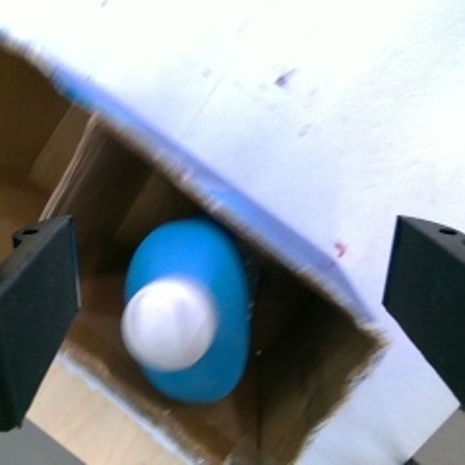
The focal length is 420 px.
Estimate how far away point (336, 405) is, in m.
0.179
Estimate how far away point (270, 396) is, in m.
0.260
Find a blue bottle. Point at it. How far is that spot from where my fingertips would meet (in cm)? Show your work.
Where the fingertips would meet: pixel (231, 260), depth ≈ 11.4 cm
Blue bottle: pixel (185, 318), depth ≈ 14.6 cm
Forward = object depth - fingertip depth = 14.6 - 11.4 = 3.2 cm
Right of the fingertips ≈ -1.3 cm
Down from the fingertips ≈ 2.2 cm
Straight-line distance = √(forward² + right² + down²) = √(3.2² + (-1.3)² + 2.2²) = 4.1 cm
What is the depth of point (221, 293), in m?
0.163
